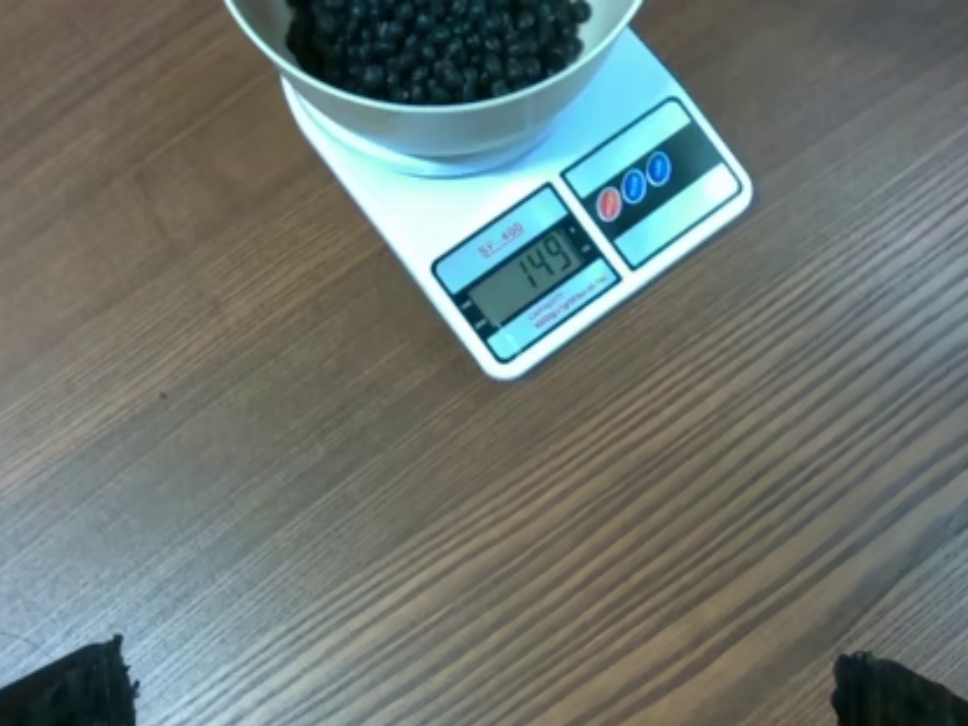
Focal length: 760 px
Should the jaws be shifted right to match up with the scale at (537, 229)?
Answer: Yes.
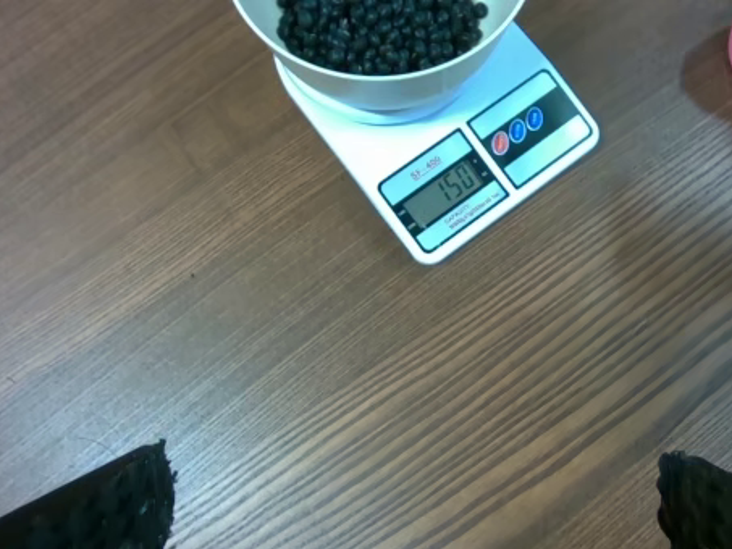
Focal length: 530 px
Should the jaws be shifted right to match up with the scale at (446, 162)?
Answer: Yes.
